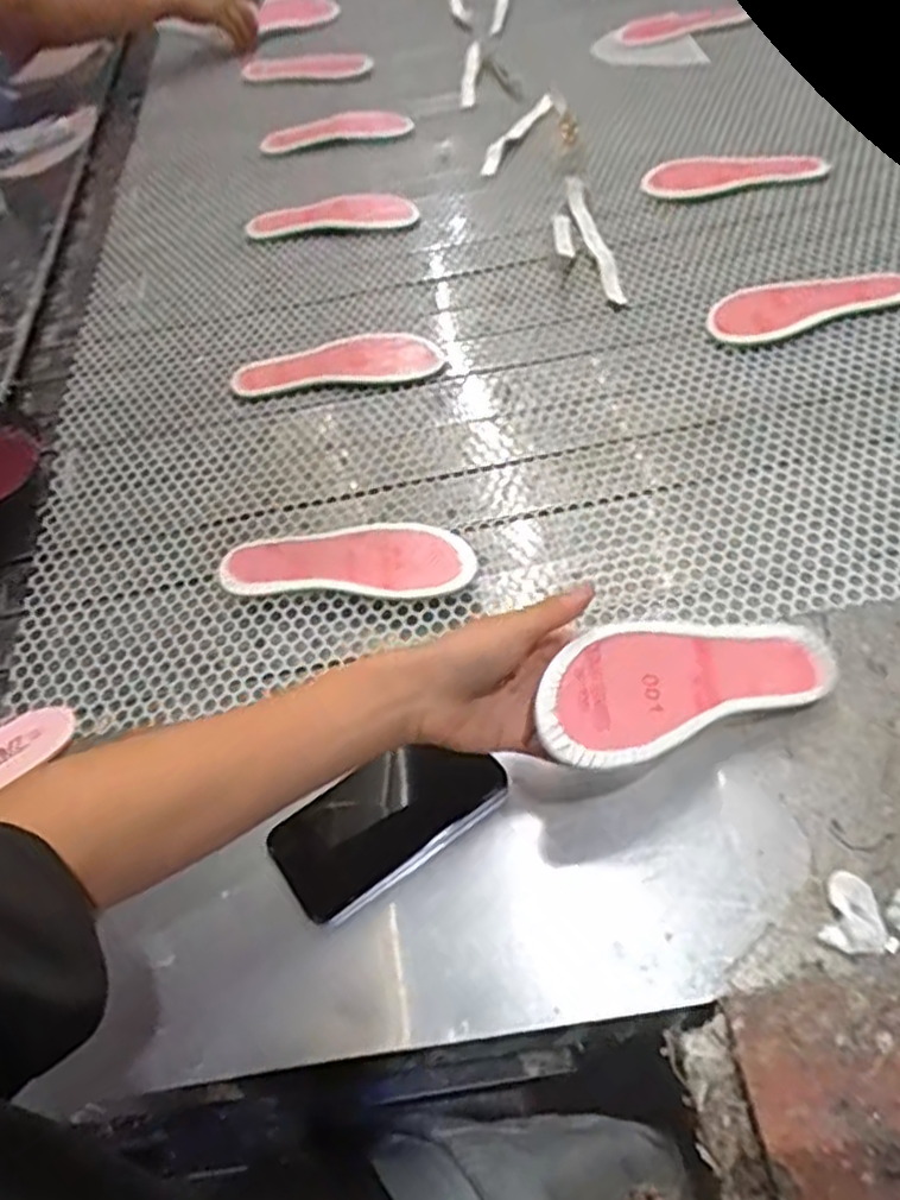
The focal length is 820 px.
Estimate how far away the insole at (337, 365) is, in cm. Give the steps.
Edges: (231, 377), (444, 355)
Real size across the view: about 23.9 cm
Size in pixels = sqrt((444 - 231)^2 + (377 - 355)^2) = 214 px
Distance from the camera = focal length * real size / size in pixels = 820 * 23.9 / 214 = 91.6 cm
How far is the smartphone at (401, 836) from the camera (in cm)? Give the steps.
Edges: (295, 898), (495, 758)
Real size across the view: about 16.5 cm
Size in pixels = sqrt((495 - 295)^2 + (898 - 758)^2) = 244 px
Distance from the camera = focal length * real size / size in pixels = 820 * 16.5 / 244 = 55.5 cm
